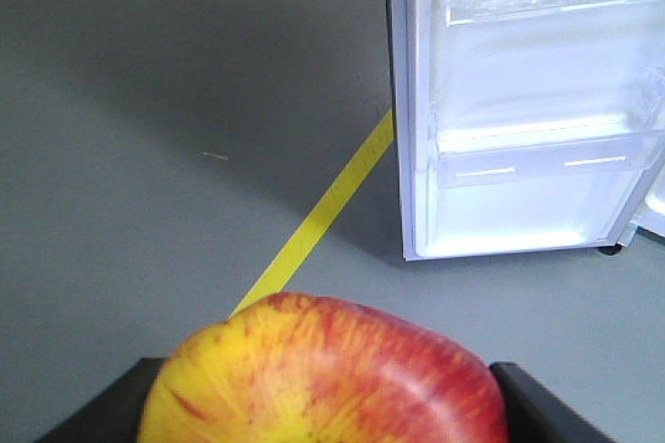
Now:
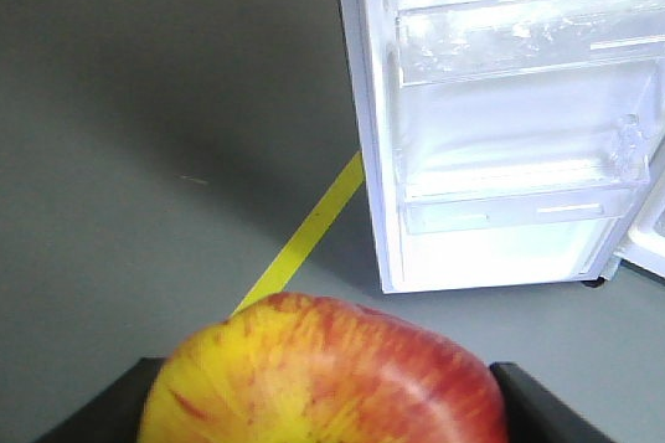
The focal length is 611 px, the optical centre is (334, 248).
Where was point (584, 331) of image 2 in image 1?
[602, 296]
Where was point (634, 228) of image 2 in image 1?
[652, 194]
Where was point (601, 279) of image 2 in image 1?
[618, 246]
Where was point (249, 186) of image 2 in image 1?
[270, 161]
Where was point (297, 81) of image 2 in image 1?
[315, 59]
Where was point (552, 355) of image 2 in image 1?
[571, 319]
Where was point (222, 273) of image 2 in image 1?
[245, 244]
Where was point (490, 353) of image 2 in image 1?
[509, 322]
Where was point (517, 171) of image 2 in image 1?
[546, 126]
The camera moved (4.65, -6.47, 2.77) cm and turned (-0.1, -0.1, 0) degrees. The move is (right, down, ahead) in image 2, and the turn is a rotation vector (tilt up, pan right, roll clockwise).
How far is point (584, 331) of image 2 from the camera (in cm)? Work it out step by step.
In image 1: (602, 296)
Lens distortion: small
Corrected for the turn = (602, 296) rotated by (0.1, 0.1, 0) degrees = (603, 295)
Parallax in y = 295 - 331 = -36 px
Pixels from centre = 295 - 248 = 47 px
Depth = (focal length * move down - pixels from centre * move ahead) / parallax = (611 * (-6.47) - 47 * 2.77) / (-36) = (-3953.17 - 130.19) / (-36) = -4083.36 / (-36) = 113.4 cm
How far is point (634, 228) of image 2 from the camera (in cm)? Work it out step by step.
In image 1: (652, 194)
Lens distortion: small
Corrected for the turn = (652, 194) rotated by (0.1, 0.1, 0) degrees = (653, 193)
Parallax in y = 193 - 228 = -35 px
Pixels from centre = 193 - 248 = -55 px
Depth = (focal length * move down - pixels from centre * move ahead) / parallax = (611 * (-6.47) - (-55) * 2.77) / (-35) = (-3953.17 - (-152.35)) / (-35) = -3800.82 / (-35) = 108.6 cm
